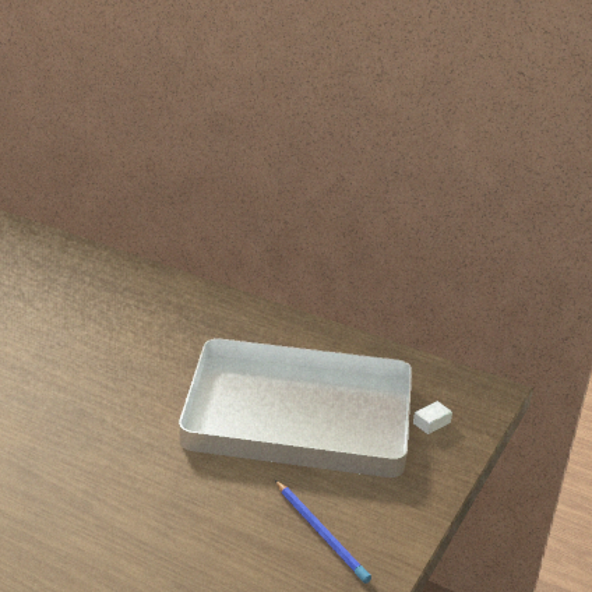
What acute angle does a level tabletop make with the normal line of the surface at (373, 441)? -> 90°
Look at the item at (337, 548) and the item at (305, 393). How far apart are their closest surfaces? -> 3.0 cm
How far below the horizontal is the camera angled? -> 33°
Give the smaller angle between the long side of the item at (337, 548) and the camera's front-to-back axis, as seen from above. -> 37°
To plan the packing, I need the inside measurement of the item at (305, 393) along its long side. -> 22.9 cm
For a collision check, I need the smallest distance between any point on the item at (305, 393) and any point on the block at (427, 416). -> 0.6 cm
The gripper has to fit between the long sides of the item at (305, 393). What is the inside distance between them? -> 16.2 cm
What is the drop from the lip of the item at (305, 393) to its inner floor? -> 2.4 cm
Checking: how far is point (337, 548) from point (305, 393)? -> 23.5 cm
